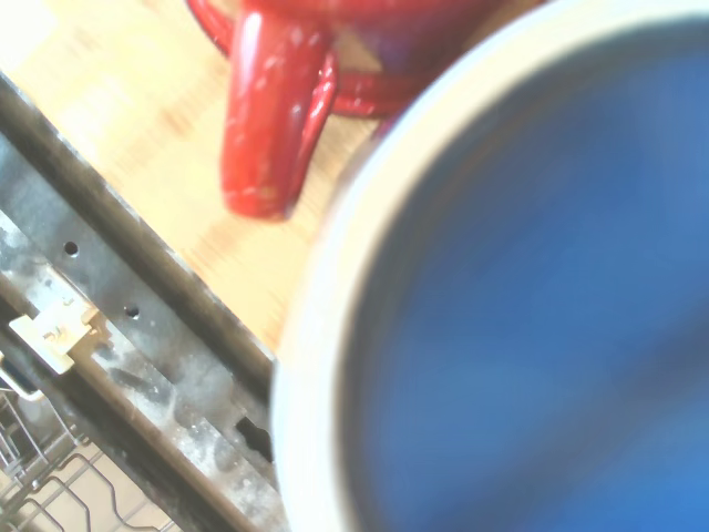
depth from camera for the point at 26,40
About 15.7 cm.
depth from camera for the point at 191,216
About 16.2 cm.
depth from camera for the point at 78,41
About 15.7 cm.
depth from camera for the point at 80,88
About 15.8 cm.
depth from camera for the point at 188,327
About 24.4 cm.
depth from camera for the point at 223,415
About 24.8 cm.
